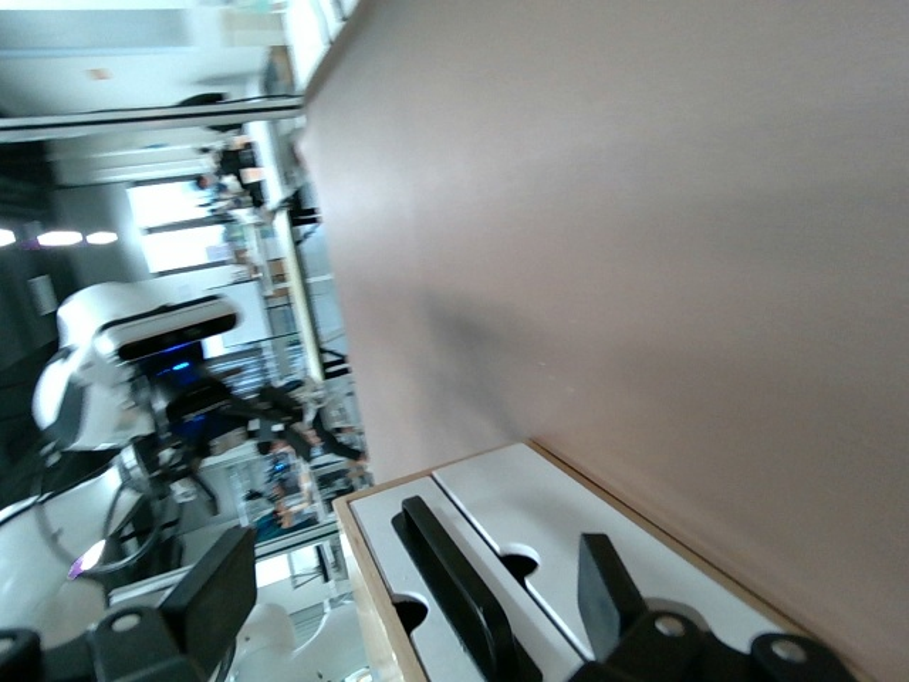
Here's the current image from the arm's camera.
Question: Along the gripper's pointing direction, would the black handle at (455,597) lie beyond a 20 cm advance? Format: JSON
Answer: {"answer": false}

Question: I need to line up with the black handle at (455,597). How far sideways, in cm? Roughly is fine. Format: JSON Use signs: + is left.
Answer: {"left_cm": -1}

